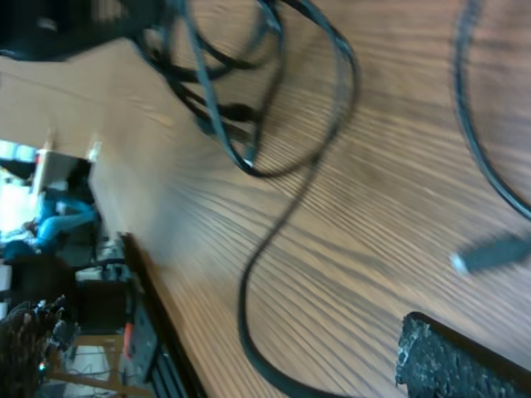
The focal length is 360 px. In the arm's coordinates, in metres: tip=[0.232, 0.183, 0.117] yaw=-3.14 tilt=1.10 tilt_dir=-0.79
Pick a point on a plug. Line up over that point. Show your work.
Plug: at (496, 254)
Spot straight below the gripper: (455, 314)
Offset right in the image: about 0.021 m
Offset up in the image: about 0.027 m
Image right, in the arm's axes = (cos(yaw), sin(yaw)) = (cos(-3.14), sin(-3.14)) = (-1.000, -0.002)
Image up, in the arm's axes = (-sin(yaw), cos(yaw)) = (0.002, -1.000)
Move = offset right * image right + offset up * image up = 0.021 * (-1.000, -0.002) + 0.027 * (0.002, -1.000) = (-0.021, -0.027) m
New position = tip + move = (0.232, 0.183) + (-0.021, -0.027) = (0.211, 0.156) m
Distance to move = sqrt((-0.021)^2 + (-0.027)^2) = 0.034 m
Lined up before the move (within 0.02 m)? 0.034 >= 0.02, so no
